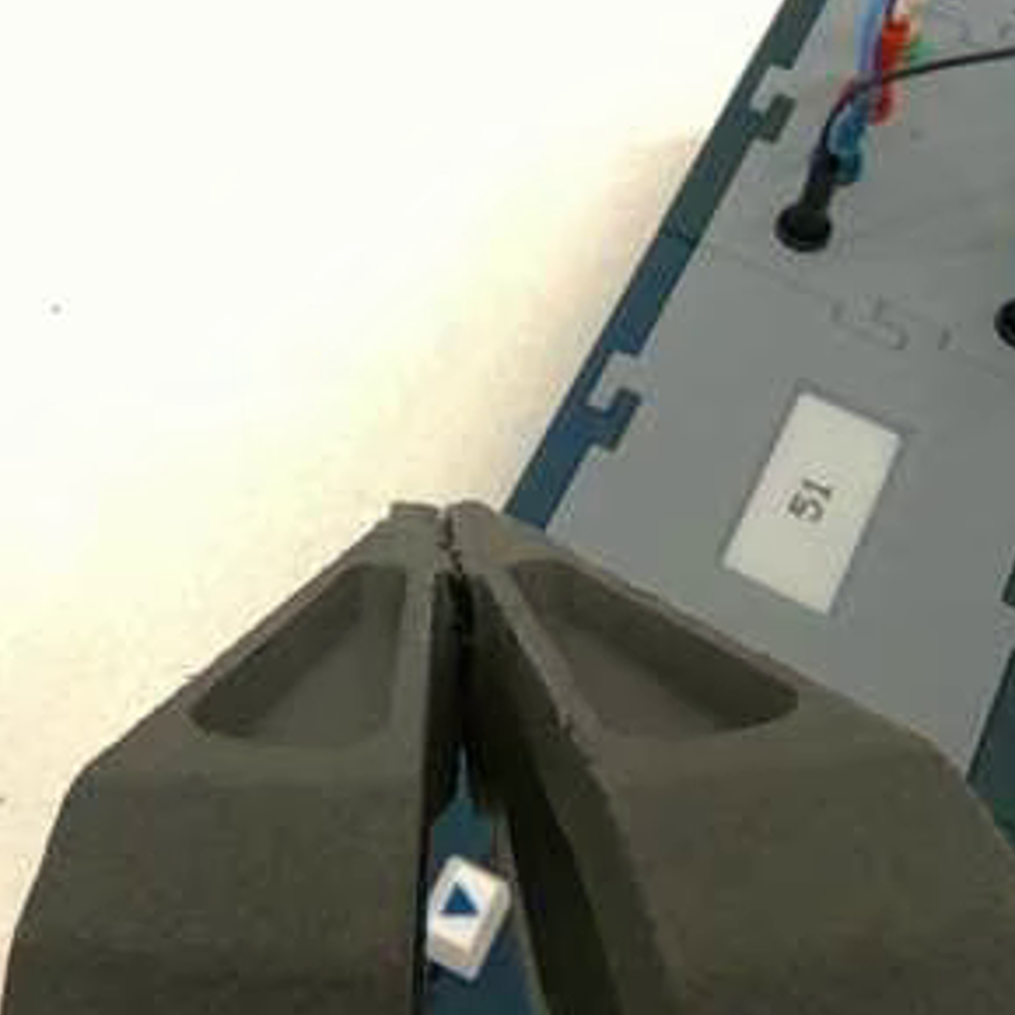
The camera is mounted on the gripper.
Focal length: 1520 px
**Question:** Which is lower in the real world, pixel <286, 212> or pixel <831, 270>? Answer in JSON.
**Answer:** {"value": "pixel <286, 212>"}

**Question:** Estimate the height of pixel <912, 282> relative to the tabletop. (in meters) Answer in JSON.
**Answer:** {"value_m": 0.083}

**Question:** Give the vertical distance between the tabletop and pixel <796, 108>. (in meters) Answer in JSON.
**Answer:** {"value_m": 0.084}

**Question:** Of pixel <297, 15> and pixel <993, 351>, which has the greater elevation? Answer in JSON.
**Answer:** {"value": "pixel <993, 351>"}

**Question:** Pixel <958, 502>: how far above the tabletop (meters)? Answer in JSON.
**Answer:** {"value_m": 0.083}

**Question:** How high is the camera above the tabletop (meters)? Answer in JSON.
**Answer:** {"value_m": 0.402}

